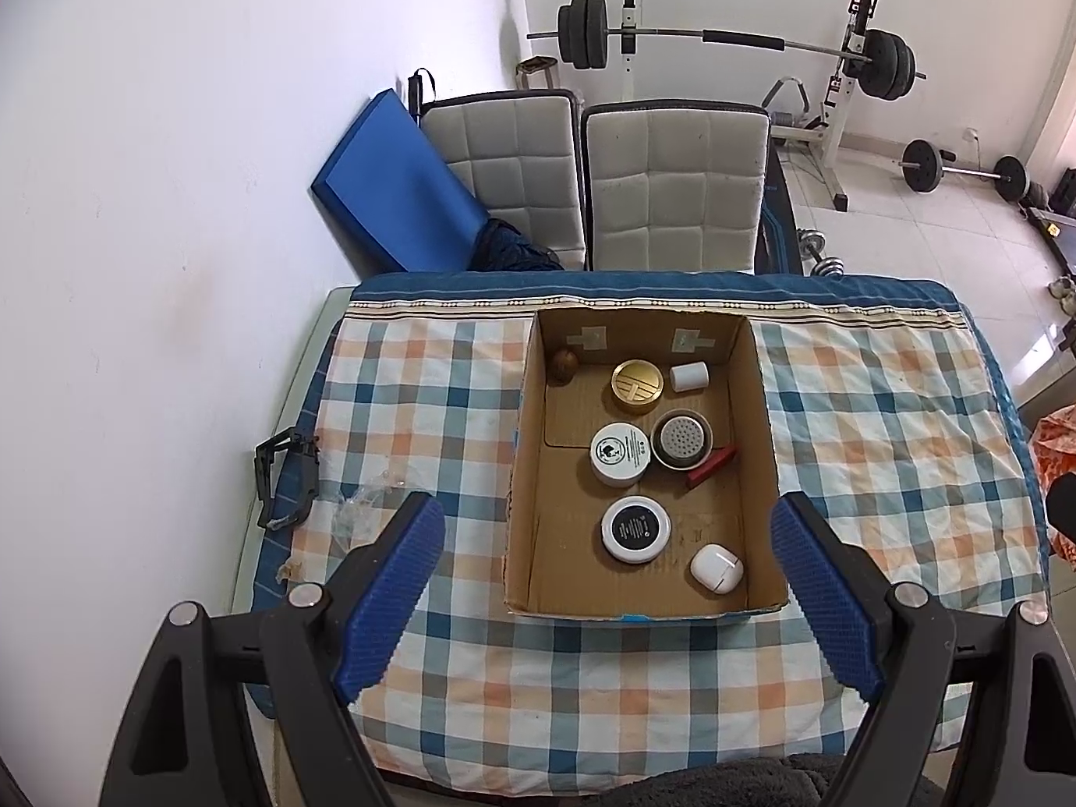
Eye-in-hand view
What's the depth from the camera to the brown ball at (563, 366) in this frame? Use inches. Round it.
25 inches
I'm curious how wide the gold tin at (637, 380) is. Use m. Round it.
0.07 meters
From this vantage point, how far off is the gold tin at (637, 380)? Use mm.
608 millimeters
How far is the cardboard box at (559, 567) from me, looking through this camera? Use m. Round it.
0.51 meters
